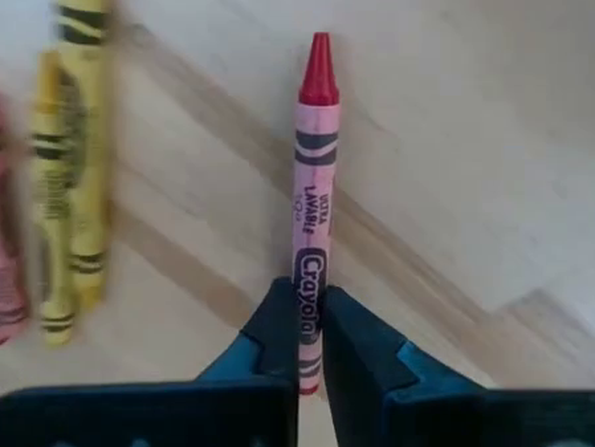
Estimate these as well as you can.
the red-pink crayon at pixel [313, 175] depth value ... 9.3 centimeters.
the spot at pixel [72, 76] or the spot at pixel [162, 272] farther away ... The spot at pixel [162, 272].
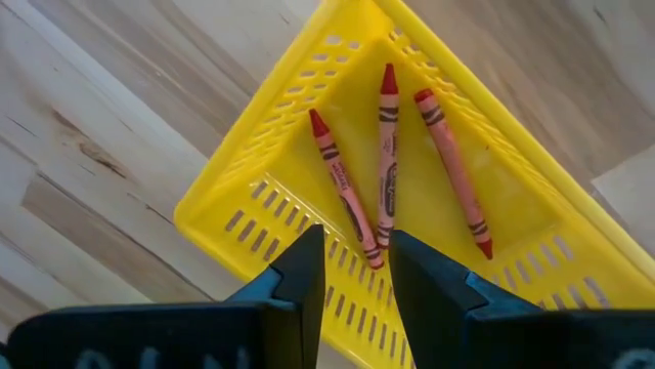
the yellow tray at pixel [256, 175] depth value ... 16.7 centimeters.
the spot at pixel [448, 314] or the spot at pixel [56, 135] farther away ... The spot at pixel [56, 135].
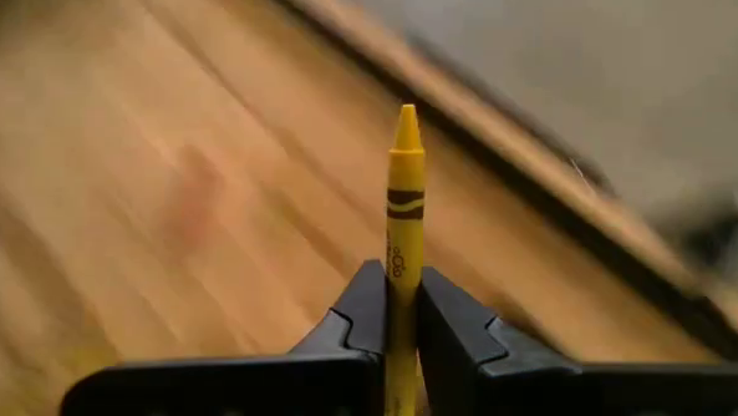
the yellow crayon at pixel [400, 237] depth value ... 8.8 centimeters.
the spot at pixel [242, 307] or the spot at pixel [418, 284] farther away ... The spot at pixel [242, 307].
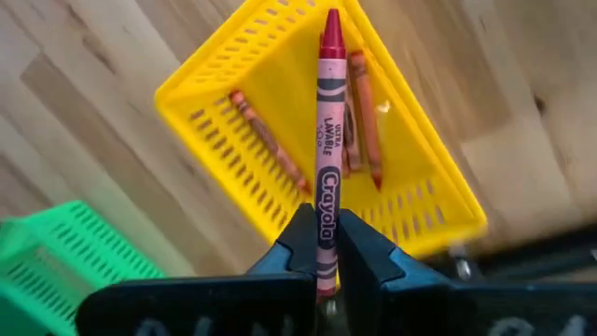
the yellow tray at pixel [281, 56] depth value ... 19.0 centimeters.
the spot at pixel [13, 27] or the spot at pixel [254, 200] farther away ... The spot at pixel [13, 27].
